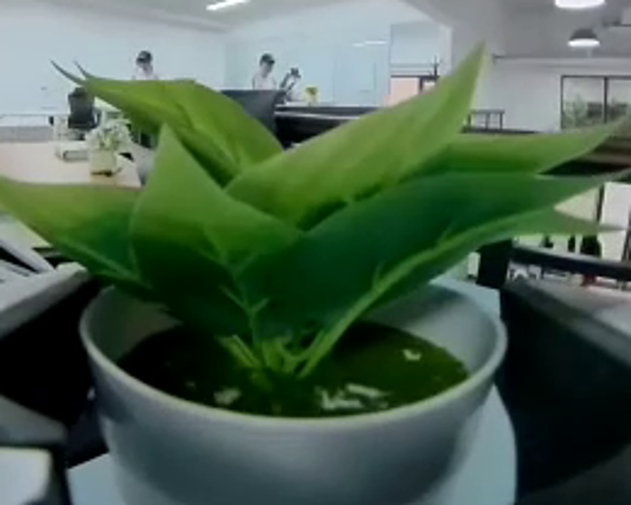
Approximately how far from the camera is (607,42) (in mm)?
4662

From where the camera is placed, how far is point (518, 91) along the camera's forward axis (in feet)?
20.637

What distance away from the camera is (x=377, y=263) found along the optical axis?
0.088m

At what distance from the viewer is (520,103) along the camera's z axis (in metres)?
6.357

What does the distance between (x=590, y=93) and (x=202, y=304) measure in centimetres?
807.3

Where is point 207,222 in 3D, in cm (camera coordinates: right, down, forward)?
(-2.4, -0.6, 8.0)

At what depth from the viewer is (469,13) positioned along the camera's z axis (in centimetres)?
417.0

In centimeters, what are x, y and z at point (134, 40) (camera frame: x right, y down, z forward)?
(-356.9, -385.2, 566.9)

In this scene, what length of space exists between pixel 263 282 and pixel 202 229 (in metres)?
0.019

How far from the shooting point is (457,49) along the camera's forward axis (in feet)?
15.159

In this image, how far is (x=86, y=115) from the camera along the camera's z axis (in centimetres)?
563.1

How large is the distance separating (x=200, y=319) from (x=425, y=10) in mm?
4568

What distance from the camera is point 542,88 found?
6044 mm

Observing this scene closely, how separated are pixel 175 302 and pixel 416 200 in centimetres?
6.2

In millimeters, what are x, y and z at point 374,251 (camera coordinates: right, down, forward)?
(14, 0, 87)

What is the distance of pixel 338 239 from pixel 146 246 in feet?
0.145

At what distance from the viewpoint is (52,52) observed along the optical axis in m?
4.772
